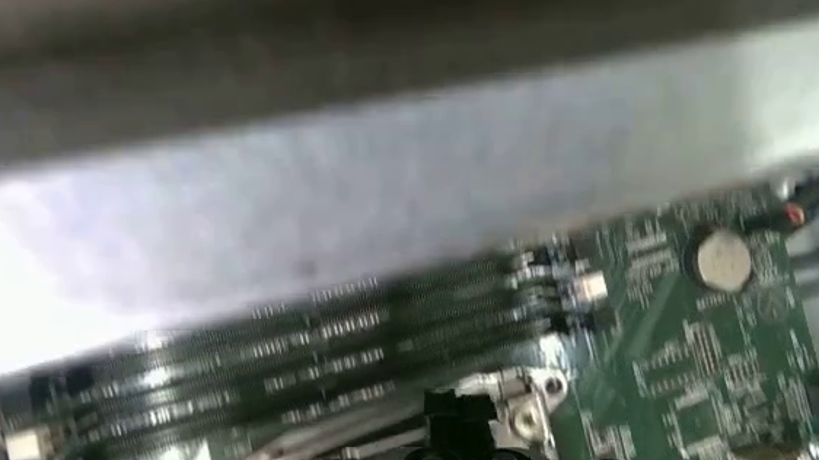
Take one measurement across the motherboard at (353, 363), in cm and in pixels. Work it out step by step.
Physical span ≈ 23.4 cm
Endpoints: (76, 364), (814, 363)
Span in pixels = √((814 - 76)² + (364 - 363)²) = 738 px
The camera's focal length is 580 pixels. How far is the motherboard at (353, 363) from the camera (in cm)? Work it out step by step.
Distance = focal length · physical span / span in pixels = 580 · 23.4 / 738 = 18.4 cm
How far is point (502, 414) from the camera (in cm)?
17.1
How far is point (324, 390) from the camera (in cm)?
16.6
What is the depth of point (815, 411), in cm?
19.5
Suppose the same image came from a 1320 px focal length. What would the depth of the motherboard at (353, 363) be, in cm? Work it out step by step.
Distance = focal length · physical span / span in pixels = 1320 · 23.4 / 738 = 41.9 cm
